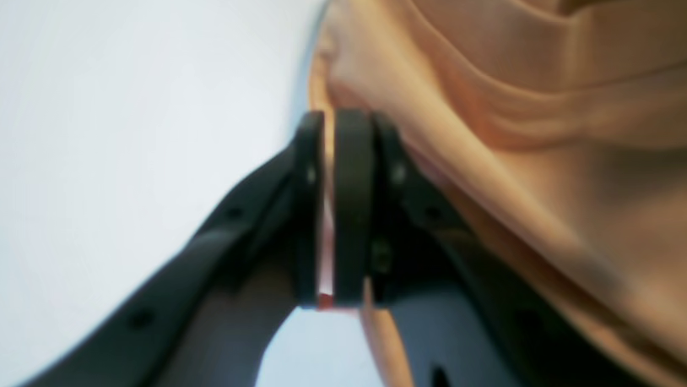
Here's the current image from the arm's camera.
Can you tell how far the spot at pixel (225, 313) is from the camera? 0.074 m
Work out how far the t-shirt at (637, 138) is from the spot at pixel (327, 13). 0.108 m
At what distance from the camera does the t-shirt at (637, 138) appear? 0.145 m
